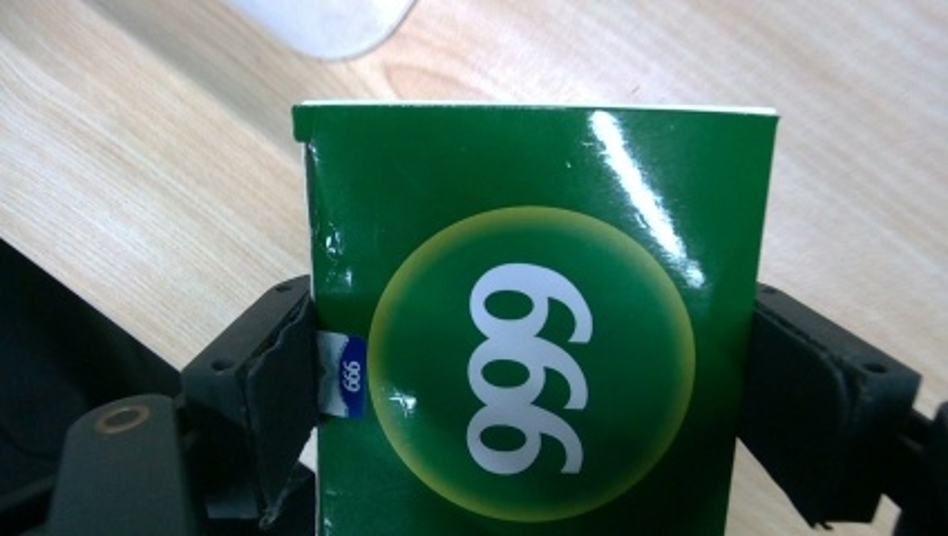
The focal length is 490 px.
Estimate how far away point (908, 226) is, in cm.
15.6
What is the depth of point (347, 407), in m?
0.085
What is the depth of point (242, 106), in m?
0.166
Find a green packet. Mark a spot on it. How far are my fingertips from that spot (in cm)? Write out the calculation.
Where the fingertips would meet: pixel (511, 296), depth ≈ 11.2 cm
Green packet: pixel (537, 231), depth ≈ 7.8 cm
Forward = object depth - fingertip depth = 7.8 - 11.2 = -3.4 cm
Right of the fingertips ≈ 0.2 cm
Down from the fingertips ≈ -1.2 cm
Total distance = √(forward² + right² + down²) = √((-3.4)² + 0.2² + (-1.2)²) = 3.6 cm
